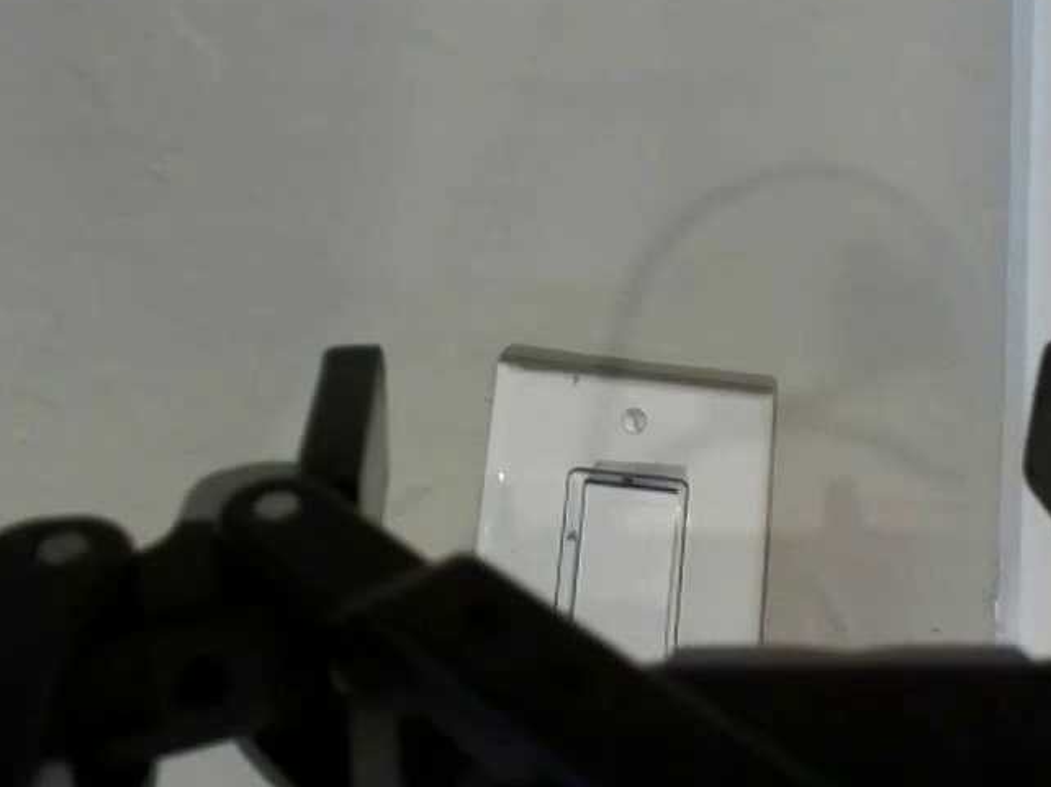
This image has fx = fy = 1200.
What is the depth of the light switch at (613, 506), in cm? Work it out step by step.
Real span ≈ 7.9 cm
Edges: (483, 490), (767, 525)
Apparent span = √((767 - 483)² + (525 - 490)²) = 286 px
Depth = focal length · real span / apparent span = 1200 · 7.9 / 286 = 33.1 cm
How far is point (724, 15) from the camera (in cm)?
37.1
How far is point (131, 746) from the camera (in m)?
0.110
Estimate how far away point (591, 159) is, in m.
0.360
